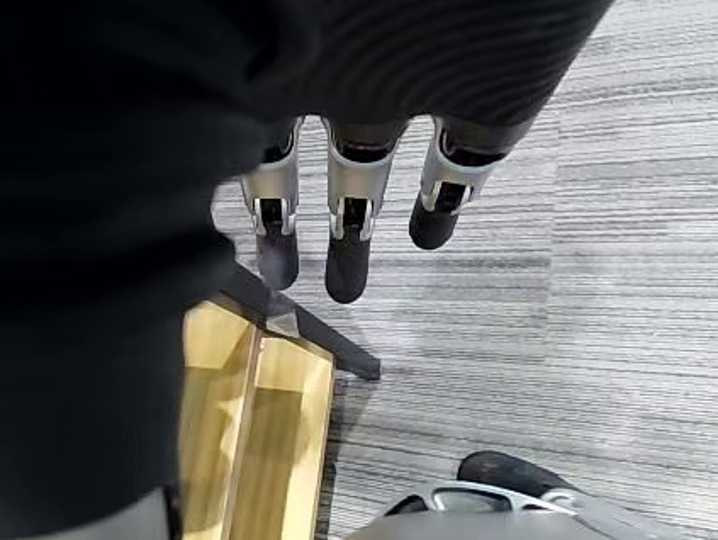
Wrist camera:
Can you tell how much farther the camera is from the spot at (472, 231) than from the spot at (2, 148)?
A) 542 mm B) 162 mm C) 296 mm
A
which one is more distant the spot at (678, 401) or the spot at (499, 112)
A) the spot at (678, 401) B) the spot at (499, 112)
A
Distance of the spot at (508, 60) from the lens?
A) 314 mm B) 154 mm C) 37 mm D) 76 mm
D
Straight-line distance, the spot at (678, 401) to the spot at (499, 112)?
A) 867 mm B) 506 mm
B
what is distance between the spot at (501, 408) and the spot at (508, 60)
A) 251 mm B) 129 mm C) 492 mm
C
